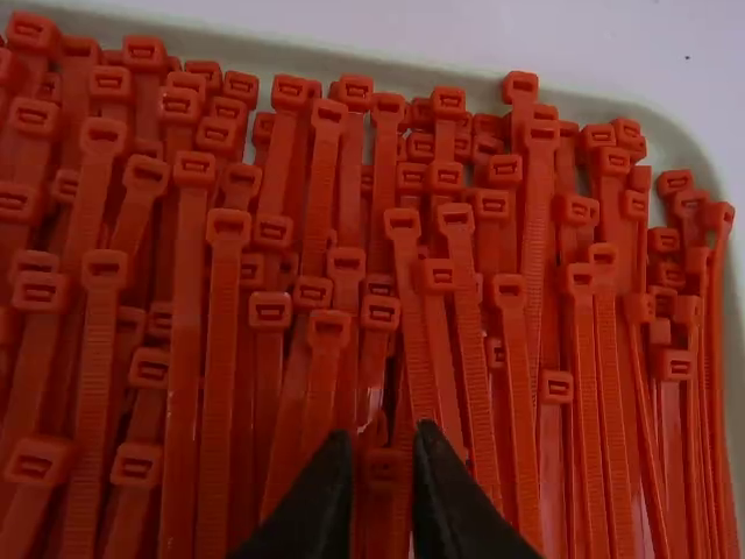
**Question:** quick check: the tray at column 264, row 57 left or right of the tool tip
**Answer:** left

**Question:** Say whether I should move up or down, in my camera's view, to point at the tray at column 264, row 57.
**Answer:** up

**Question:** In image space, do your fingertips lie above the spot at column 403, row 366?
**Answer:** no

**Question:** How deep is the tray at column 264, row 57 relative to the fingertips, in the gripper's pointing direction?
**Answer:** about 6.8cm

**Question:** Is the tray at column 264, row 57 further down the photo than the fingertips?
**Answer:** no

